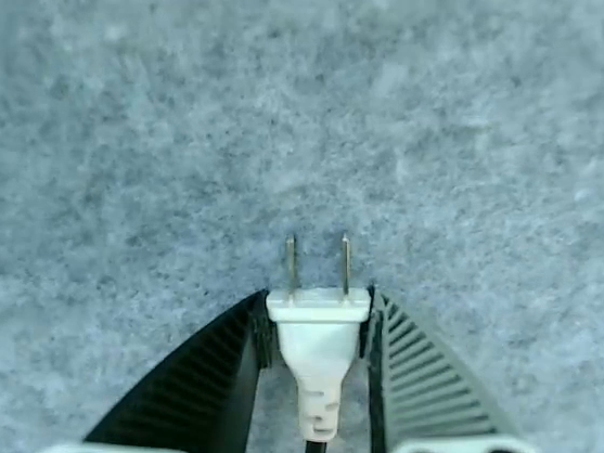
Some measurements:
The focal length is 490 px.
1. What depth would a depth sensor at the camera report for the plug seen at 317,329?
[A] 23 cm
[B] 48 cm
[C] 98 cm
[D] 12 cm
D
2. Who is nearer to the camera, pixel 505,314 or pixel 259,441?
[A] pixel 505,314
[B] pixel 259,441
A
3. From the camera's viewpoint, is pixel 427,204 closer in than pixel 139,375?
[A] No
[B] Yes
B
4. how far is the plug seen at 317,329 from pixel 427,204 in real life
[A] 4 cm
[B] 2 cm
A
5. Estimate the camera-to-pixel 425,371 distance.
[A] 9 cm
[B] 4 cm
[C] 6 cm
A
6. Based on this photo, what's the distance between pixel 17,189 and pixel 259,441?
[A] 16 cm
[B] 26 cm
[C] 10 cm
C
